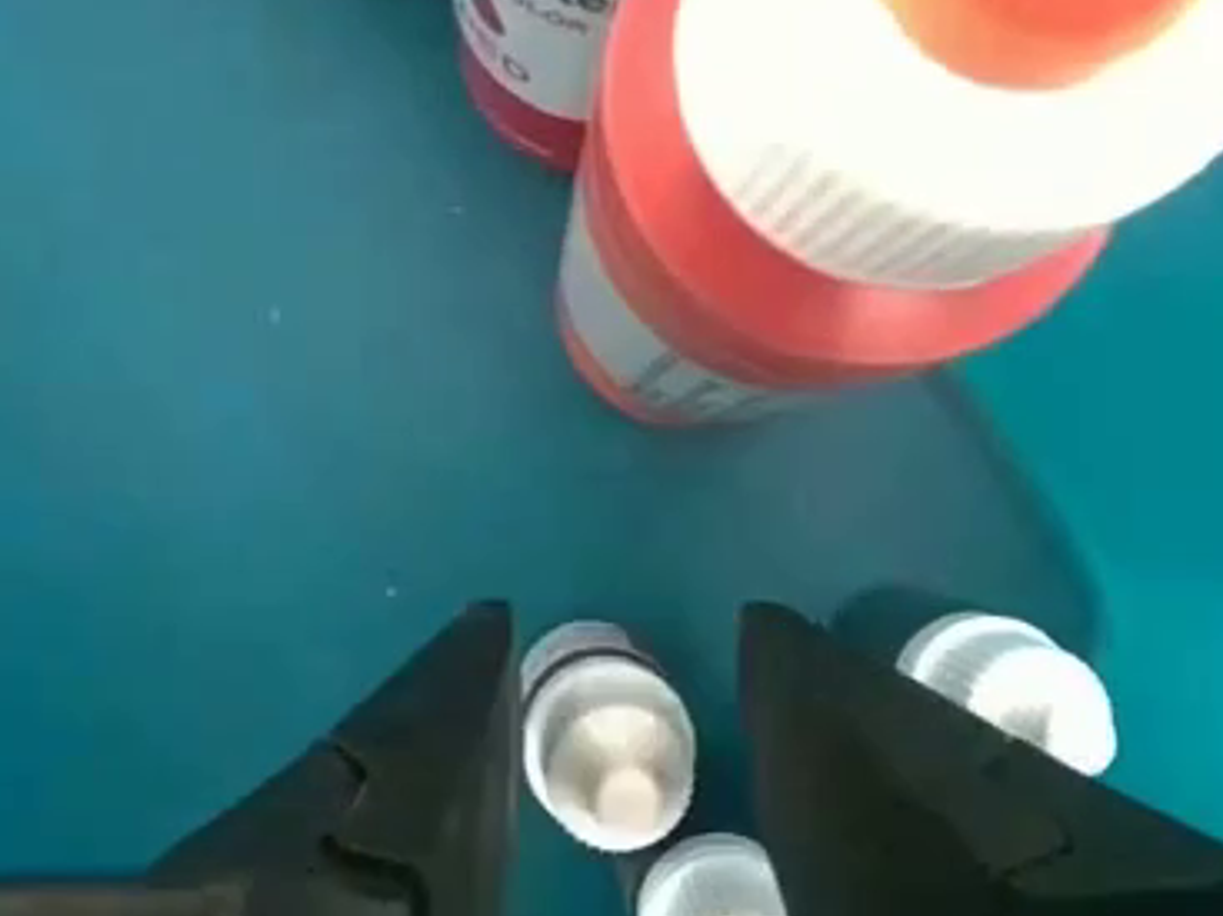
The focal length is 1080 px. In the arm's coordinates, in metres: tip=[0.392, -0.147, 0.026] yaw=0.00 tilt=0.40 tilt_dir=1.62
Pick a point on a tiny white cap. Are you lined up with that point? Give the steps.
Tiny white cap: pixel (611, 747)
Going straight down, the gripper lands at: (609, 608)
Gap right in the picture ≈ -0.001 m
Gap up in the picture ≈ -0.011 m
Picture right, in the arm's axes = (cos(yaw), sin(yaw)) = (cos(0.00), sin(0.00)) = (1.000, 0.000)
Picture up, in the arm's axes = (-sin(yaw), cos(yaw)) = (0.000, 1.000)
Move = gap right × picture right + gap up × picture up = -0.001 × (1.000, 0.000) + (-0.011) × (0.000, 1.000) = (-0.001, -0.011) m
Target = tip + move = (0.392, -0.147) + (-0.001, -0.011) = (0.391, -0.158) m
Distance to move = √((-0.001)² + (-0.011)²) = 0.011 m
Lined up (within 0.02 m)? 0.011 < 0.02, so yes
